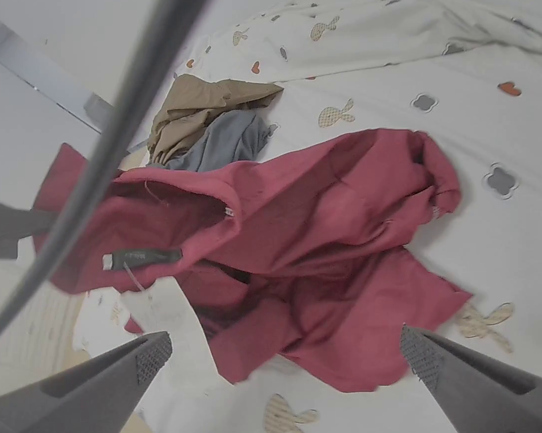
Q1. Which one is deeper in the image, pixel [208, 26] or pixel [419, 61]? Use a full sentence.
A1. As for pixel [419, 61] and pixel [208, 26], the farther away is pixel [208, 26].

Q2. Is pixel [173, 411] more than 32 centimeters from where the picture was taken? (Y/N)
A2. Y

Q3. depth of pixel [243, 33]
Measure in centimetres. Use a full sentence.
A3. The range from the camera to pixel [243, 33] is 81.7 centimeters.

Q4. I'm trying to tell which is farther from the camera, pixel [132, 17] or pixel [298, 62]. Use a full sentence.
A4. Comparing pixel [298, 62] and pixel [132, 17], the more distant object is pixel [132, 17].

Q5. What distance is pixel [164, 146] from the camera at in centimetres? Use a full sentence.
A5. From the look of it, pixel [164, 146] is 56.1 centimeters from the camera.

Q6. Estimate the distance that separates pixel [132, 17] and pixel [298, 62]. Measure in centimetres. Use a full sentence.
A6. The distance of pixel [132, 17] from pixel [298, 62] is about 112.1 centimeters.

